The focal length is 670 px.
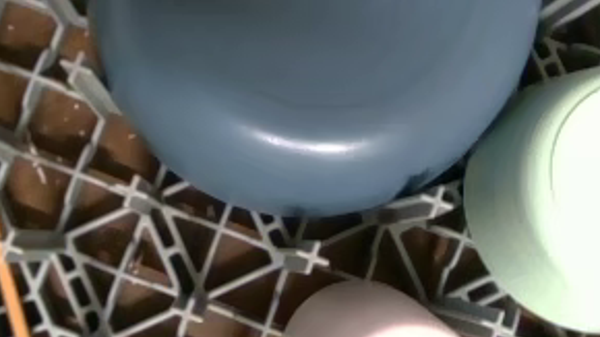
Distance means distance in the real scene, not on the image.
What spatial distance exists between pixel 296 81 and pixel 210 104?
0.111 feet

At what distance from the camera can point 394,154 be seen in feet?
0.873

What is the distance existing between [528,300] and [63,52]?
0.251m

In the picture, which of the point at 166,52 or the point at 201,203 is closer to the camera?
the point at 166,52

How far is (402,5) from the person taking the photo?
10.27 inches

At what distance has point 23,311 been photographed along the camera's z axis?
31.0 cm

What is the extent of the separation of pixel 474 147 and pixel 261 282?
0.120 m

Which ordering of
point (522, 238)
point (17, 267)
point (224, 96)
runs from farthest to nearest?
point (17, 267)
point (522, 238)
point (224, 96)

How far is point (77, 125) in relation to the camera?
0.339 m

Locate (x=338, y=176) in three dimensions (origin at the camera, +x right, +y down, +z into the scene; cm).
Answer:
(1.4, 0.3, 26.8)

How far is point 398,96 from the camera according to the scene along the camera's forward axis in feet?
0.852

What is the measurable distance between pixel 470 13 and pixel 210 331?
0.630ft

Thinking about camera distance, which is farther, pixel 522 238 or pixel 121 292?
pixel 121 292

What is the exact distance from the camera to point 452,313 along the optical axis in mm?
339

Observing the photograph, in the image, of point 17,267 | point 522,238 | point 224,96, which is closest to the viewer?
point 224,96

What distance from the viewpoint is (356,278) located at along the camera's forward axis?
34.2 cm

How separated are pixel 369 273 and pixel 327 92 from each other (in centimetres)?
12.0

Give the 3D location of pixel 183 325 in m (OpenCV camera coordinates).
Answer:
(-0.058, 0.078, 0.324)

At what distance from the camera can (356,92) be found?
0.844ft

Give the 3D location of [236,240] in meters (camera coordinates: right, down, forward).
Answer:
(-0.032, 0.037, 0.337)

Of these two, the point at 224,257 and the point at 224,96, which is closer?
the point at 224,96

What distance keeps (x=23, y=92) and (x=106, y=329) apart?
0.130m

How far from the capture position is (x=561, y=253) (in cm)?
27.0
